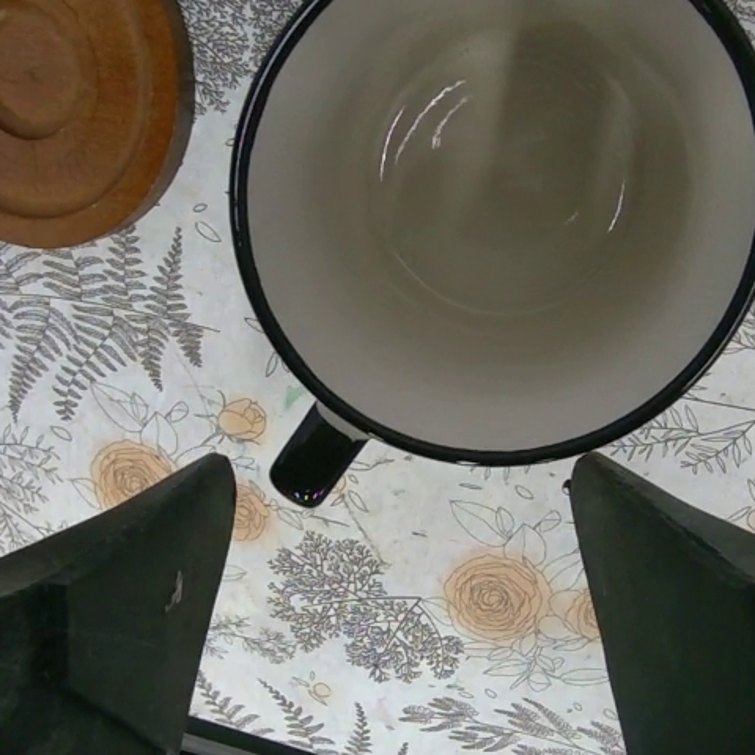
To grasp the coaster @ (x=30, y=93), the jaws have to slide left.
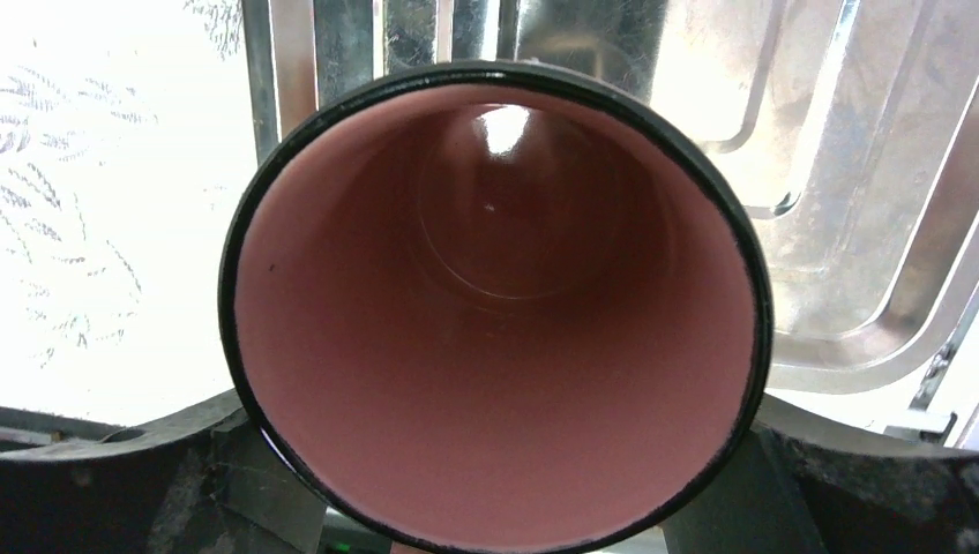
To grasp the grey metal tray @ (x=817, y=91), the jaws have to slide right.
